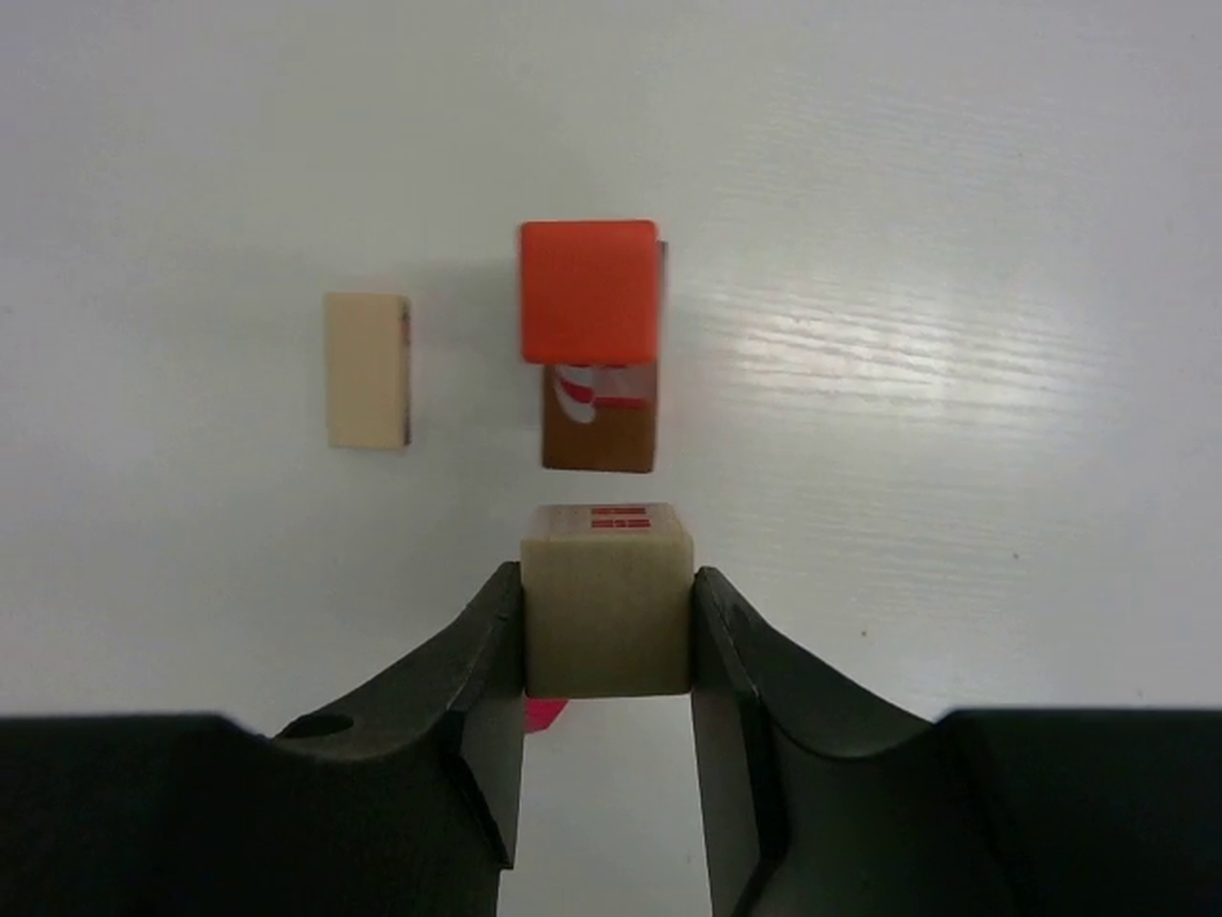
If image x increased to the left instead, would the x of the pale wood block at [367, 323] minus the x of the orange block at [592, 272] be positive or negative? Return JSON.
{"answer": "positive"}
If the orange block at [592, 272] is nudged a bit to the left in the camera view, does the horizontal gap between it and the pale wood block at [367, 323] shrink? Return JSON.
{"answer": "yes"}
